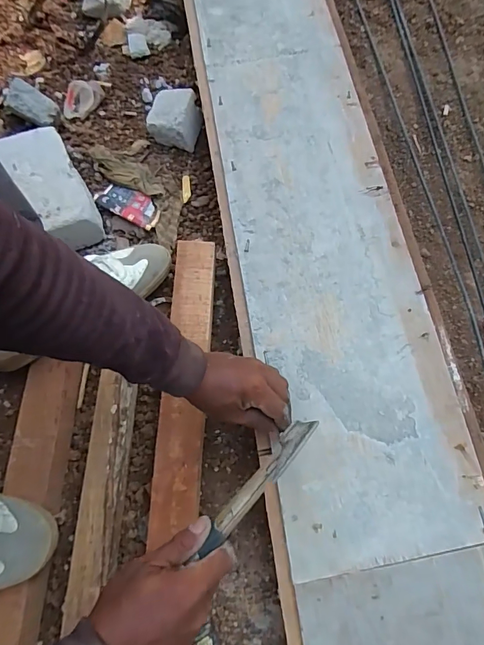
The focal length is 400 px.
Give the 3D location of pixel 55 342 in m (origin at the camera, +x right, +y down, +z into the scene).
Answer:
(-0.150, 0.016, 0.348)

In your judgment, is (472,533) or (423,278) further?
(423,278)

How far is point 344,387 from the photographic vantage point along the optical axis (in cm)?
50.3

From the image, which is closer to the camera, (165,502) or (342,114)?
(165,502)

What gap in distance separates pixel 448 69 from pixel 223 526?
0.899 metres

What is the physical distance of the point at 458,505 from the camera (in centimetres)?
45.2

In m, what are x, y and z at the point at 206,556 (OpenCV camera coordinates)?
(-0.030, 0.209, 0.371)

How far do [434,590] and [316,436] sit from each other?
205mm

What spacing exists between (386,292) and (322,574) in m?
0.351

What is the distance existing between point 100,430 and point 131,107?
637mm

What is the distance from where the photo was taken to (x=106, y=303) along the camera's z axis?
0.353 meters

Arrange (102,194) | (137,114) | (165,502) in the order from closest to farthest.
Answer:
(165,502)
(102,194)
(137,114)

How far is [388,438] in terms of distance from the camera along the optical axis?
47.9 centimetres

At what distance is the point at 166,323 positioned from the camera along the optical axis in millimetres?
419

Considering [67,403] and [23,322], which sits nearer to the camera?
[23,322]

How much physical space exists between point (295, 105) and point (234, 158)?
0.483ft

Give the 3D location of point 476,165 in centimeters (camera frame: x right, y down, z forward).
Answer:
(43.7, -29.1, 69.1)

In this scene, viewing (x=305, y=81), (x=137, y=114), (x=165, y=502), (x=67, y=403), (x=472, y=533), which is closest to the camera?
(x=472, y=533)

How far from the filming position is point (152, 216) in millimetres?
712

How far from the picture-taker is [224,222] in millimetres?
605

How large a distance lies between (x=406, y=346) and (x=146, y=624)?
1.313 ft

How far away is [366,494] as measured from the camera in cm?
46.8

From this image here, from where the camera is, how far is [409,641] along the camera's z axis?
0.418 m
